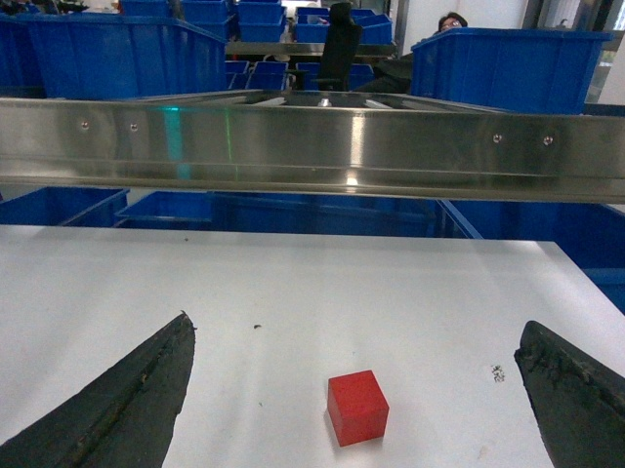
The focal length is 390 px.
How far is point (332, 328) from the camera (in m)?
0.388
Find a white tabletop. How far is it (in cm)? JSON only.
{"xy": [294, 293], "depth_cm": 43.3}
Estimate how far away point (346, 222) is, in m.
0.827
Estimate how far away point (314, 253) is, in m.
0.504
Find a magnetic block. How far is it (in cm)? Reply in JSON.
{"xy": [356, 406], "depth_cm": 27.2}
